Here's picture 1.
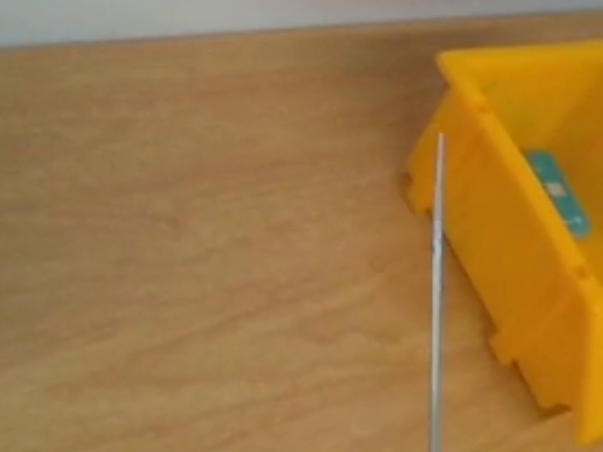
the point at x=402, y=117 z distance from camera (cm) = 47.1
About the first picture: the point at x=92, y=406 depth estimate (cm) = 33.1
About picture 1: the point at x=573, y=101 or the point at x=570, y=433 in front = point at x=570, y=433
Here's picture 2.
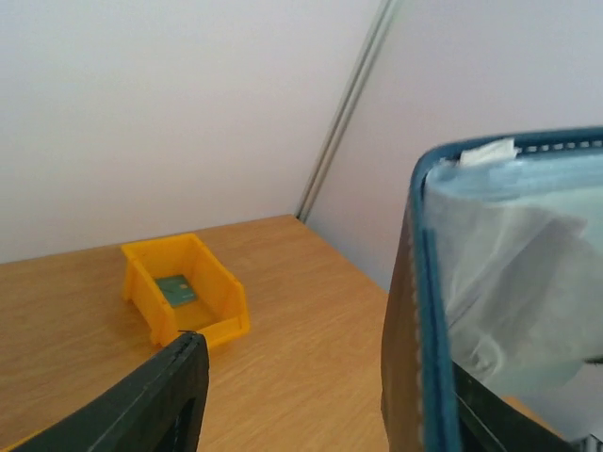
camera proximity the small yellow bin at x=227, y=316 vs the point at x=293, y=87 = small yellow bin at x=227, y=316
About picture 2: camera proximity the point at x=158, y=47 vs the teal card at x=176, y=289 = point at x=158, y=47
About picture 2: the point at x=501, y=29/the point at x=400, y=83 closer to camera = point at x=501, y=29
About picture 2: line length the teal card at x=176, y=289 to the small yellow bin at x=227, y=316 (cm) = 9.8
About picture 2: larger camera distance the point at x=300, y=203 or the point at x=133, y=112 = point at x=300, y=203
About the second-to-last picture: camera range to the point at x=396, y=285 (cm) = 40.2
